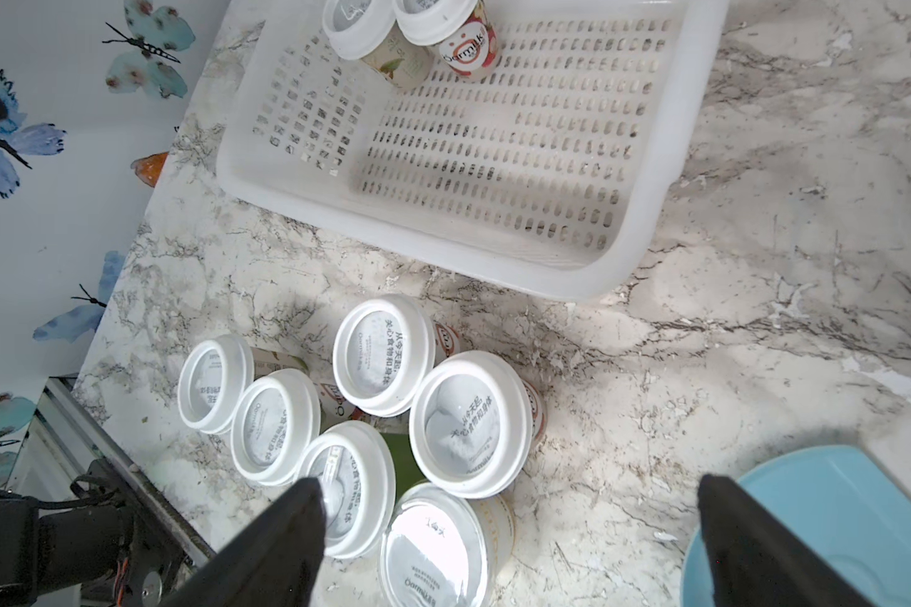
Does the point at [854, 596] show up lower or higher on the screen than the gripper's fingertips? lower
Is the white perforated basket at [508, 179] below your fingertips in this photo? no
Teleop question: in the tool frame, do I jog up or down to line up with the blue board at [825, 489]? down
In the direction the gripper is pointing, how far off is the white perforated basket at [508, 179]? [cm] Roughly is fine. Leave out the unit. 27
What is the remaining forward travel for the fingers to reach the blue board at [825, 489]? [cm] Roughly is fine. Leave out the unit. 8
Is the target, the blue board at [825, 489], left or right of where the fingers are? right
